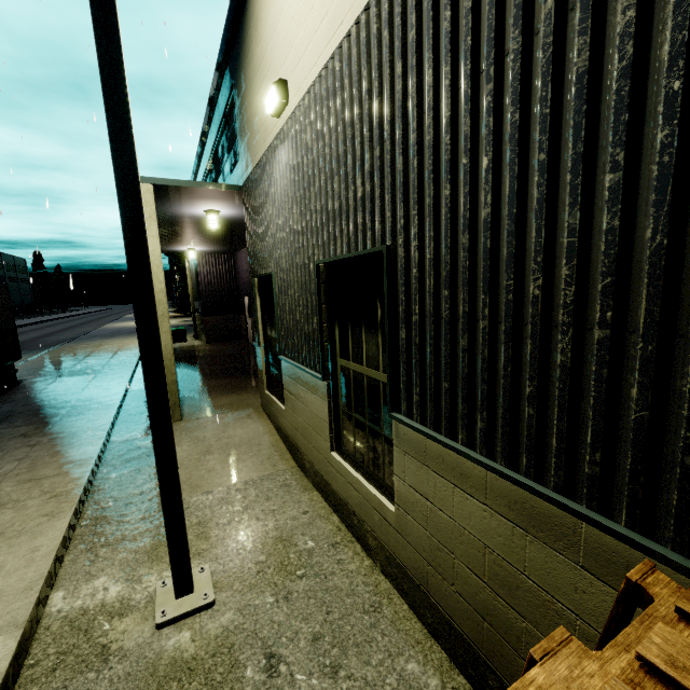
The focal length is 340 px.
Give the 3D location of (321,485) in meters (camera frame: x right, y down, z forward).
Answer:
(-0.35, 2.10, 5.14)

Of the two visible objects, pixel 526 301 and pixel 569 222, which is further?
pixel 526 301

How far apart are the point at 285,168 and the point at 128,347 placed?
19785 mm

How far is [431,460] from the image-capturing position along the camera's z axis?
2.78 metres

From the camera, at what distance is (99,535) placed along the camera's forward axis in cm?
457

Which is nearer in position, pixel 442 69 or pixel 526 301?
pixel 526 301

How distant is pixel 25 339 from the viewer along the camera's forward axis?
31.0 meters

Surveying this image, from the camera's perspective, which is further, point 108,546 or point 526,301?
point 108,546

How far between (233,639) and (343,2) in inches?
231

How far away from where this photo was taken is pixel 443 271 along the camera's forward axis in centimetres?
242

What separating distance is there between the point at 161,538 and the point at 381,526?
2926mm

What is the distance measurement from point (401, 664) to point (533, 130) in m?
3.91

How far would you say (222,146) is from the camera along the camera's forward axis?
957cm

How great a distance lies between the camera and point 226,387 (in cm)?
1006

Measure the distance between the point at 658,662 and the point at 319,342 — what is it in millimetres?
3768

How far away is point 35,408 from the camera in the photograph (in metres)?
9.51

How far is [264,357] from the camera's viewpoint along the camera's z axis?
764cm

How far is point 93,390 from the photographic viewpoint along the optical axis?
36.2 feet

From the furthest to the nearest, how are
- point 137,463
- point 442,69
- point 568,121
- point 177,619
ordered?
point 137,463, point 177,619, point 442,69, point 568,121

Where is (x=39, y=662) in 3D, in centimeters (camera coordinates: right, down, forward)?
(-265, 275, 299)

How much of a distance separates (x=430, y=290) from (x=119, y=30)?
3167mm

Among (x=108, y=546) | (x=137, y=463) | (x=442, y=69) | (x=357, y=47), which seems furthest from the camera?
(x=137, y=463)

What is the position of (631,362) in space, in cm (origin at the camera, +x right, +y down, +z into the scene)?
(124, 8, 149)
